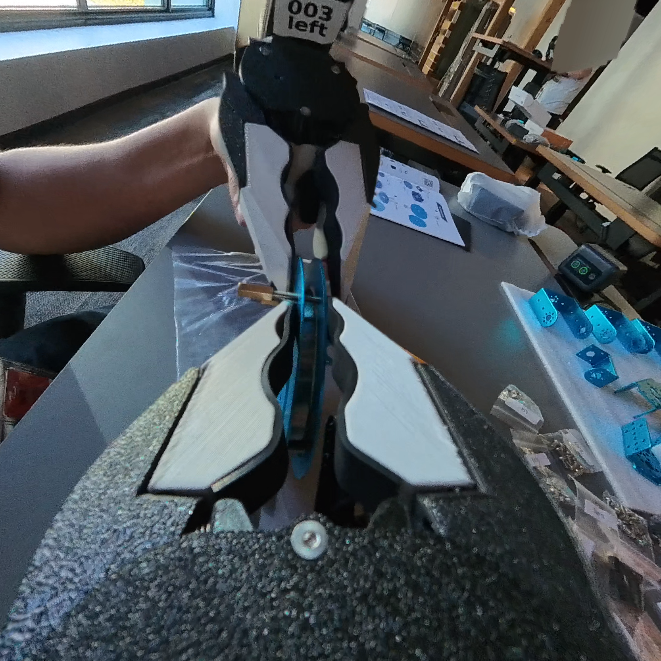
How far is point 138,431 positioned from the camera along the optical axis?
0.072m

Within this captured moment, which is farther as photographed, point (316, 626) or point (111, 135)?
point (111, 135)

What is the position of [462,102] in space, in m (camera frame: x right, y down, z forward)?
(1.630, -2.860, 4.161)

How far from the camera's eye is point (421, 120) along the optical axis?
1.214m

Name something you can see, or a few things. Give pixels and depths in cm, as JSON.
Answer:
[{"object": "standoff", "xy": [254, 293], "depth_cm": 15.6}, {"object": "printed sheet", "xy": [416, 206], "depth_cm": 59.1}]

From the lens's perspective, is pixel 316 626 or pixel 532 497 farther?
pixel 532 497

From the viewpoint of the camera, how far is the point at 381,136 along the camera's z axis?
1114 mm

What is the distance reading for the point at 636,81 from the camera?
4885 mm

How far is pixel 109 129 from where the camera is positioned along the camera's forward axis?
1.914 metres

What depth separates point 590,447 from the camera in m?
0.321

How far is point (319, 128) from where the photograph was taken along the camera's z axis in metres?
0.193

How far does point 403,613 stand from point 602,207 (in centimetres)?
252.5

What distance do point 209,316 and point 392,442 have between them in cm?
22.5

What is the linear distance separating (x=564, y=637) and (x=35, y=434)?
0.228 meters

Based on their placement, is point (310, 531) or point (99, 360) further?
point (99, 360)

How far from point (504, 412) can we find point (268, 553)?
0.313 meters

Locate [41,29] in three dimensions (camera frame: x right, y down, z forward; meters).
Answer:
(-1.629, -1.691, 1.731)

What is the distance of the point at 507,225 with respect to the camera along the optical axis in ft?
2.180
